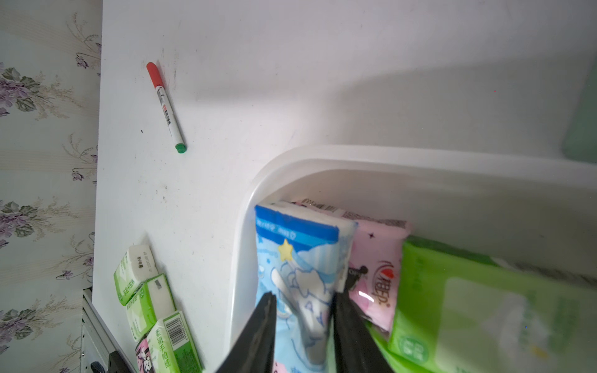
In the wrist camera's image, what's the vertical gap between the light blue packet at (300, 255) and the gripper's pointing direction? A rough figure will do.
27 mm up.

